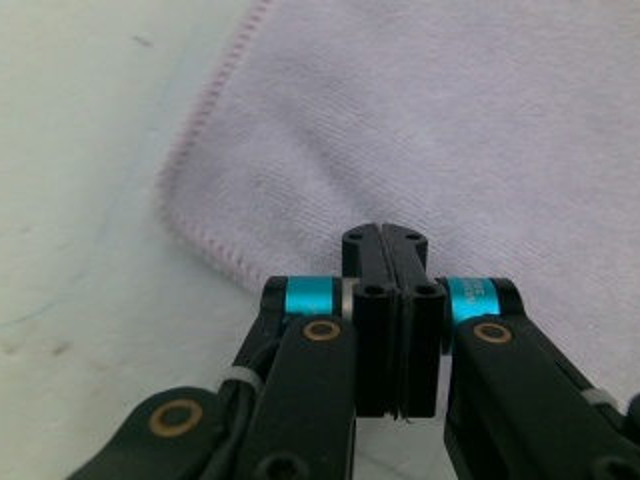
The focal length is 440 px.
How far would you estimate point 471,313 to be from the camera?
0.078m

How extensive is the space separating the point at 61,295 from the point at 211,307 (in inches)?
1.61

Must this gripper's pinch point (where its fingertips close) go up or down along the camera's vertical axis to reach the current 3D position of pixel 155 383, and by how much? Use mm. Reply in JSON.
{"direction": "down", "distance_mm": 30}

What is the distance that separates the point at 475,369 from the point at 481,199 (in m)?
0.057

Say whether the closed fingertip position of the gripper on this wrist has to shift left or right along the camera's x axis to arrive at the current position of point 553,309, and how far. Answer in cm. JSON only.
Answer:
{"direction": "right", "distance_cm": 4.5}

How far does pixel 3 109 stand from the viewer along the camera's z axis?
0.120 metres

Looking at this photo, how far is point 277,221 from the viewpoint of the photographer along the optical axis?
0.113 meters

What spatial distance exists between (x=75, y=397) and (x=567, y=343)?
0.427ft

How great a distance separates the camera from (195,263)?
0.378 ft

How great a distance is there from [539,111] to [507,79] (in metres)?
0.012

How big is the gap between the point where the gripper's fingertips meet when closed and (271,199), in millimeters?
33

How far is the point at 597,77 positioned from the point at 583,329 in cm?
6.5

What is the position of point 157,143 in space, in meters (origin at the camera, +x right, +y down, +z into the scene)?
(-0.043, -0.026, 0.116)

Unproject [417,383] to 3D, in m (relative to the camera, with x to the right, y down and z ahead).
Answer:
(0.018, 0.026, 0.078)

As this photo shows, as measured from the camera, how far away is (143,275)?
117mm

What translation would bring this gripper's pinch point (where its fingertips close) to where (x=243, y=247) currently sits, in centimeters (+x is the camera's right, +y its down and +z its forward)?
(-3.4, -0.6, 0.1)

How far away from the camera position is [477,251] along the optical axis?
0.360 ft

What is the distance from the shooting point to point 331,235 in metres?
0.111

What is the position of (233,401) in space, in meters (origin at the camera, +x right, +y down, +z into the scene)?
(-0.012, 0.023, 0.063)

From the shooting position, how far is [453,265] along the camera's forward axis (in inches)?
4.34

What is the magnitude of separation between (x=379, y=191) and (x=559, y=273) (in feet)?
0.166

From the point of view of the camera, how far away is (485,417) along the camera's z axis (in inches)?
2.44
